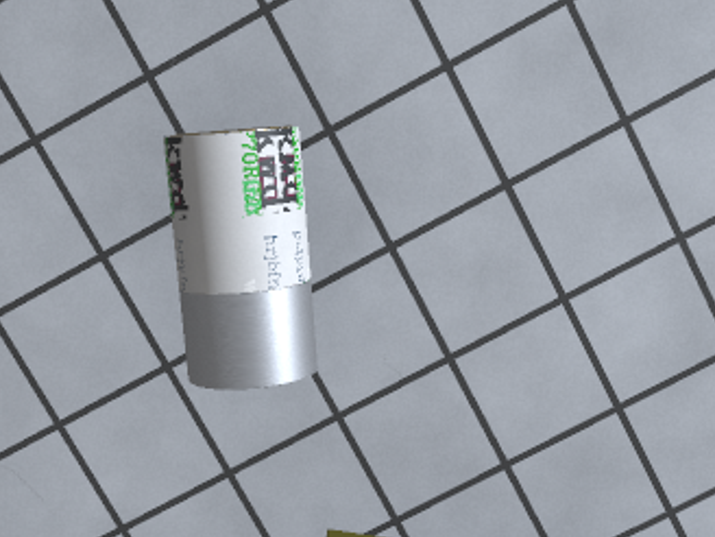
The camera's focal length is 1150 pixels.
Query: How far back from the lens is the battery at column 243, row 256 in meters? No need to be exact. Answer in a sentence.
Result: It's roughly 0.27 m from the lens.
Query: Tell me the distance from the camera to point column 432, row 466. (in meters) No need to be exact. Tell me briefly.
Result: Around 0.31 m.
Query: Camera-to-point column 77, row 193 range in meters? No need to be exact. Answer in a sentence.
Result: That's 0.30 m.
